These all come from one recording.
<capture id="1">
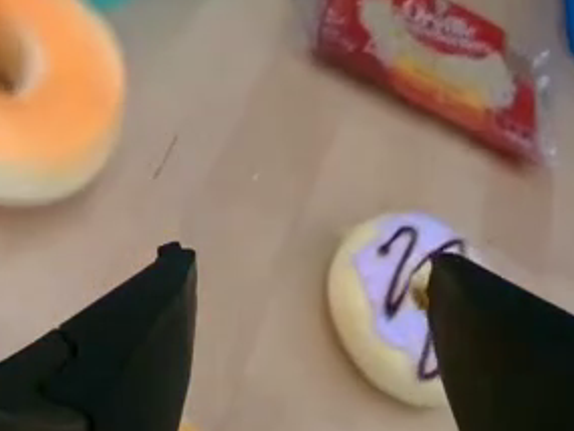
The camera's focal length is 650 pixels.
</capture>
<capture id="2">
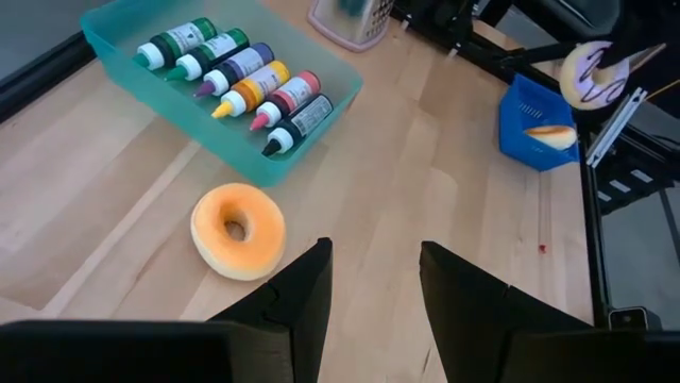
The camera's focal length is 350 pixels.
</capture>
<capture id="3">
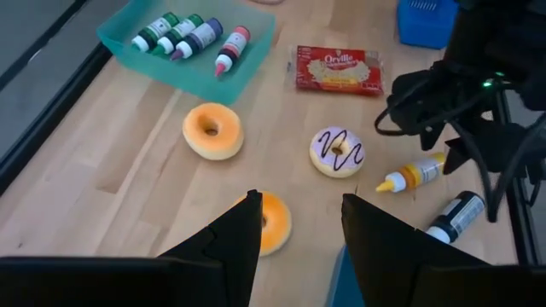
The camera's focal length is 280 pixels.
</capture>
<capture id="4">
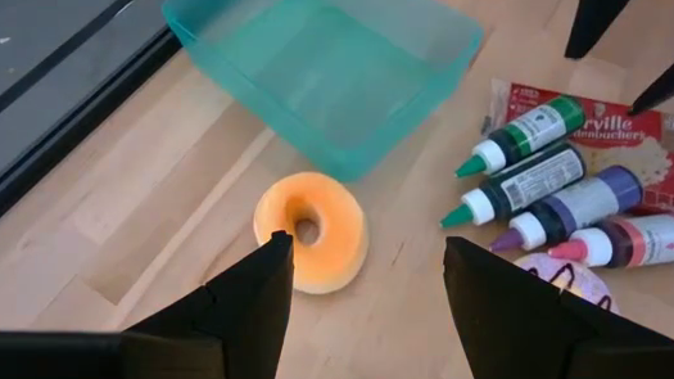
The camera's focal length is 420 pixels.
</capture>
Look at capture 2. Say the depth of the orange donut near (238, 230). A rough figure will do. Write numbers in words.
thirteen inches
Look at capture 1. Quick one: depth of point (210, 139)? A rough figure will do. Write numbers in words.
eleven inches
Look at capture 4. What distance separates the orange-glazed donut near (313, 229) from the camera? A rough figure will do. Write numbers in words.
thirteen inches
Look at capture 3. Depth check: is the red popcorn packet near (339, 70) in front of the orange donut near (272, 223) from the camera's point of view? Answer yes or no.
no
